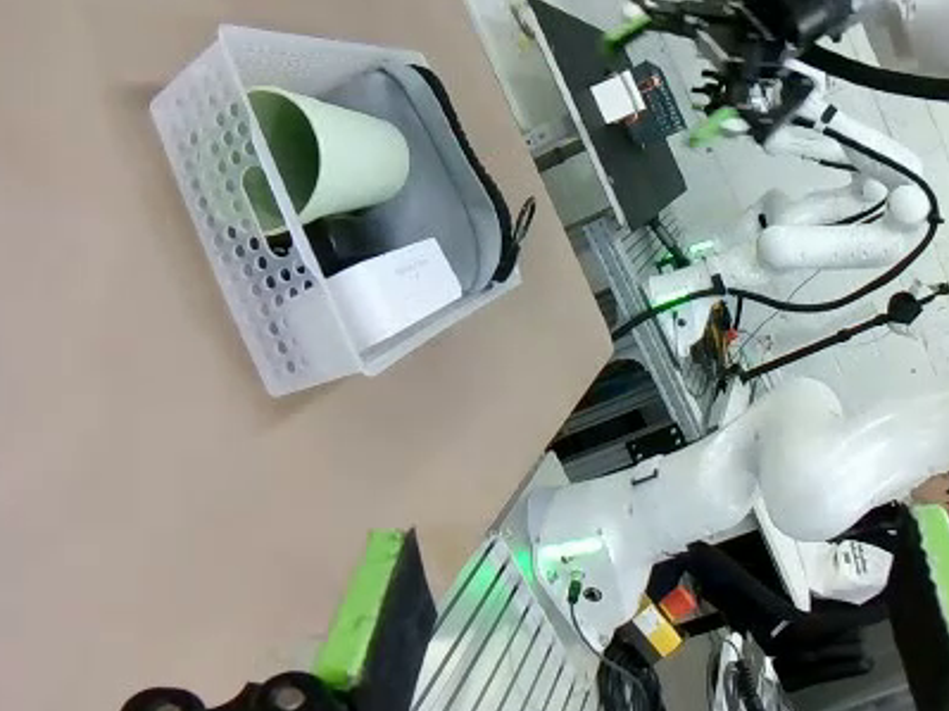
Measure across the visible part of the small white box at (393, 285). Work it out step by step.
True size ≈ 4.7 cm
Endpoints: (378, 256), (413, 324)
Apparent size = √((413 − 378)² + (324 − 256)²) = 76 px
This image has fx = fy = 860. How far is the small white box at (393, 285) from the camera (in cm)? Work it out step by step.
Distance from the camera = focal length × true size / apparent size = 860 × 4.7 / 76 = 53.2 cm
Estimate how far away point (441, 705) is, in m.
0.702
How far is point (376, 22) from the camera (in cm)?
82.8
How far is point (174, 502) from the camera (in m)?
0.378
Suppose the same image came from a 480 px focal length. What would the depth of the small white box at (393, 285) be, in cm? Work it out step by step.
Distance from the camera = focal length × true size / apparent size = 480 × 4.7 / 76 = 29.7 cm
